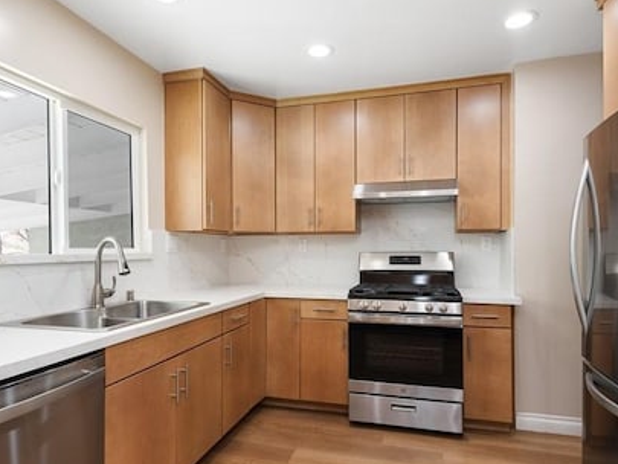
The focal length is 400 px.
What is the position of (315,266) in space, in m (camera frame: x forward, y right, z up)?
(3.57, 0.06, -0.31)

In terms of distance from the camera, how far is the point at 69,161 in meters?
2.24

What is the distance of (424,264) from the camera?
10.3 feet

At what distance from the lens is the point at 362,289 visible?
2.90 meters

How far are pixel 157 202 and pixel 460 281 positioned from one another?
2.37m

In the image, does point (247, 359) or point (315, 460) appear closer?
point (315, 460)

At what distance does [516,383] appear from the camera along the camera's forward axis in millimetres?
2647

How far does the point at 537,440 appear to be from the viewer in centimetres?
250

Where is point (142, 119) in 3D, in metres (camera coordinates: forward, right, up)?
(2.70, -1.09, 0.73)

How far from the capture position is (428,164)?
3.03 metres

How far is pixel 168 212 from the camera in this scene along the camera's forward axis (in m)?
2.91

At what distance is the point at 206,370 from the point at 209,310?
33 cm

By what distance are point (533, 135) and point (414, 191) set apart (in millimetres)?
835

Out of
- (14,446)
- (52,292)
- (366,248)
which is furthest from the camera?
(366,248)

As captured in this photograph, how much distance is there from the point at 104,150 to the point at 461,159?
241 cm

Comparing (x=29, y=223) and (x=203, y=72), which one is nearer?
(x=29, y=223)

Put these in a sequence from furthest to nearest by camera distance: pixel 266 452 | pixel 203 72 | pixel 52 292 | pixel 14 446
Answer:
pixel 203 72, pixel 266 452, pixel 52 292, pixel 14 446

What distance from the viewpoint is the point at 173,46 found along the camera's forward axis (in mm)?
2507

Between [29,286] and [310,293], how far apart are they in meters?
1.73

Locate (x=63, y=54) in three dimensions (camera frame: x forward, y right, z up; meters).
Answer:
(2.09, -1.24, 0.89)

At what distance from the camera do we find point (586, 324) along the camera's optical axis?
1697 mm

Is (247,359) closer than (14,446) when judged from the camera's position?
No

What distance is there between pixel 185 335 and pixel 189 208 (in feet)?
3.70
